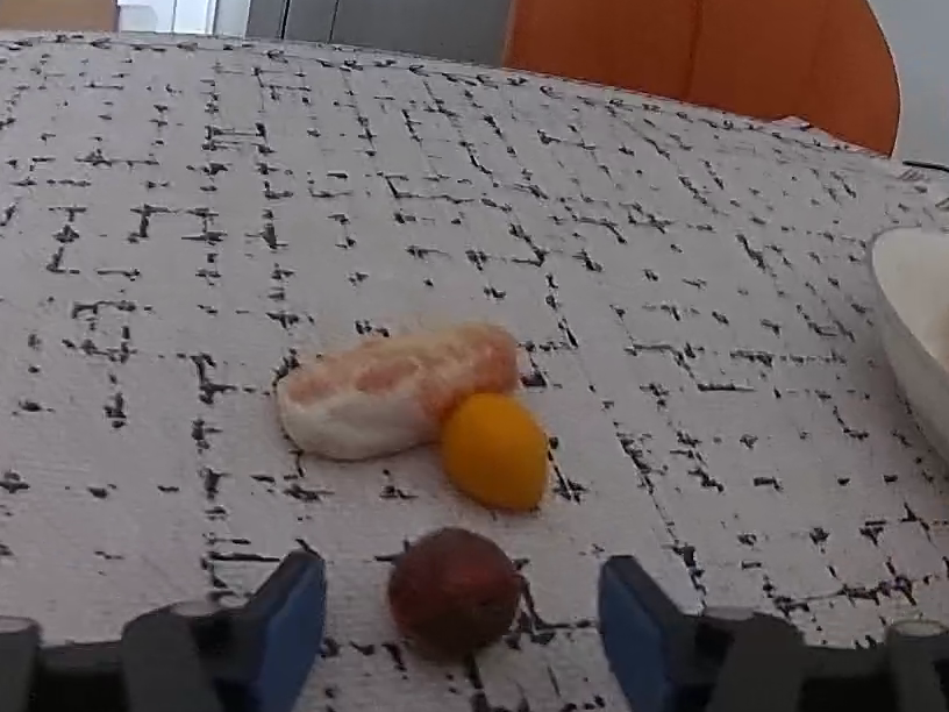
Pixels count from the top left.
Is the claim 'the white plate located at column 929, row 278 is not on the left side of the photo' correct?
yes
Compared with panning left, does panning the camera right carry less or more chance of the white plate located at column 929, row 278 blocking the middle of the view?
more
